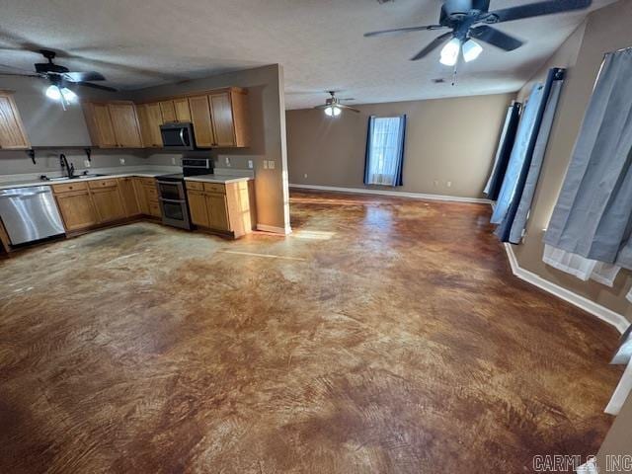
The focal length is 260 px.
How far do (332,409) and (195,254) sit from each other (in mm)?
2934

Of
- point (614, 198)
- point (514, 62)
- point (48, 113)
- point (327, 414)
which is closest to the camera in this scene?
point (327, 414)

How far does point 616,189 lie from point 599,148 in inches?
14.1

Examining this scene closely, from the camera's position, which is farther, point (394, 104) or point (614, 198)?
point (394, 104)

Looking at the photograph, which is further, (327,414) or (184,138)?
(184,138)

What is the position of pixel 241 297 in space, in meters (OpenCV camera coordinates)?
(-0.77, 0.62, 2.64)

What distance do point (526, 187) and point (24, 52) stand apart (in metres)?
6.03

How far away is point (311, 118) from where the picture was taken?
26.3 ft

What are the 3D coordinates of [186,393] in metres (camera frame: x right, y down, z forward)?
(-0.82, 0.99, 1.63)

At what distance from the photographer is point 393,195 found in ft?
24.4

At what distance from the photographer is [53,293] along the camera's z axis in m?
2.74

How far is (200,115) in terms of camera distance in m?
4.19

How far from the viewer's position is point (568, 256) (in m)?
2.49

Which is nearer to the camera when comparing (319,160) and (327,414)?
(327,414)

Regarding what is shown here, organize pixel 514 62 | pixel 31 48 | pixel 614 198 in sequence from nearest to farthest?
pixel 614 198, pixel 31 48, pixel 514 62

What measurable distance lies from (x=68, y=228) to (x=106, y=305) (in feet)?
9.27

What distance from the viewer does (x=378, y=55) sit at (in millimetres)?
3225

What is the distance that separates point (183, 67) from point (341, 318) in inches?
160

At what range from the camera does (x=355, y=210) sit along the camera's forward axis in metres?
5.97

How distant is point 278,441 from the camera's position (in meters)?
1.36

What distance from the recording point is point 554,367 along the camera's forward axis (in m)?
1.79

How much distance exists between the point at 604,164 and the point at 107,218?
6825 millimetres

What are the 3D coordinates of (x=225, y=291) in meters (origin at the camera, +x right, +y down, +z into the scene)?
(-0.97, 0.59, 2.75)
